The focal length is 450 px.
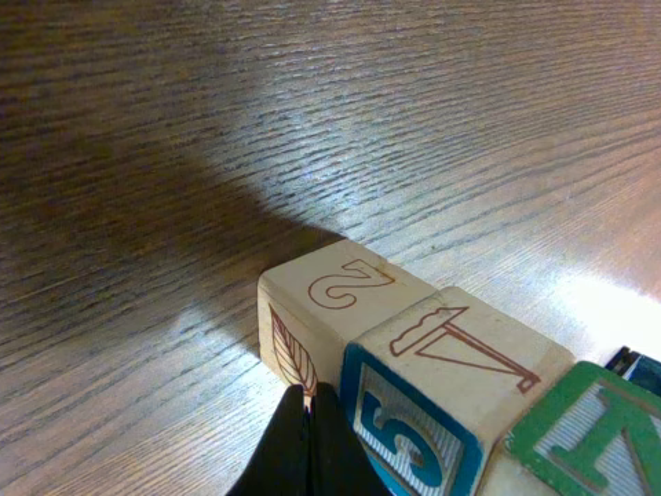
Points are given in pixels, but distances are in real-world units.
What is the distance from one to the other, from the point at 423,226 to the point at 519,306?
0.127 m

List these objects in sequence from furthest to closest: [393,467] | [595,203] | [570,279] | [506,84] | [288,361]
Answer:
[570,279], [595,203], [506,84], [288,361], [393,467]

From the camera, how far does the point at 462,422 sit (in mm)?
70

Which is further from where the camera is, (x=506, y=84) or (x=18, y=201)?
(x=506, y=84)

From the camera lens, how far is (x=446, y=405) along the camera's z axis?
72 mm

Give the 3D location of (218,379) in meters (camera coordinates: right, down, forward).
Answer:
(-0.028, 0.033, 0.112)

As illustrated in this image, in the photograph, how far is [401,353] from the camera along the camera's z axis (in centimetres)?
8.2

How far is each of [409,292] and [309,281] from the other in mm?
23

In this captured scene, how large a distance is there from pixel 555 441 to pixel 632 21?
190 mm

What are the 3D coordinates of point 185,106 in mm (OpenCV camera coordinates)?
(-26, -25, 78)

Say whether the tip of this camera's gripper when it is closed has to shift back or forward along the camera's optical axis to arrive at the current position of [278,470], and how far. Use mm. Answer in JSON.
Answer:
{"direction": "back", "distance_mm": 35}

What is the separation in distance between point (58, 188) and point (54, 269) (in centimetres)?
1.5

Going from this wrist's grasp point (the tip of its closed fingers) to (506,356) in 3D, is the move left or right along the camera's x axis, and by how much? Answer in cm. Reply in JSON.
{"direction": "right", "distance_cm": 3.7}

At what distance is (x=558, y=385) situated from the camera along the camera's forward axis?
0.078m

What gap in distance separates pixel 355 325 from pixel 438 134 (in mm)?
68

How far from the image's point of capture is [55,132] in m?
0.066

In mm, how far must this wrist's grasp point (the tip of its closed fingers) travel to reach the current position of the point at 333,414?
20

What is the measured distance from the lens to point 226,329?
10.7 centimetres

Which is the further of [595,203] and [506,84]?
[595,203]

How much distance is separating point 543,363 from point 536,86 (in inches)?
4.34

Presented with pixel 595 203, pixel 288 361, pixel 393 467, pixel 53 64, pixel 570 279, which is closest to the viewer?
pixel 53 64

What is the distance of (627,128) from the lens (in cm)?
23.4

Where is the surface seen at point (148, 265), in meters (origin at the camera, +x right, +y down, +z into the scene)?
(-0.036, 0.003, 0.086)

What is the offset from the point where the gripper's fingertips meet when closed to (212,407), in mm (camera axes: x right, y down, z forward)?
(-26, 8, 20)

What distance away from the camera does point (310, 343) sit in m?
0.095

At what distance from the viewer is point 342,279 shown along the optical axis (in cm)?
10.4

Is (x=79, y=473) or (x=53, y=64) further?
(x=79, y=473)
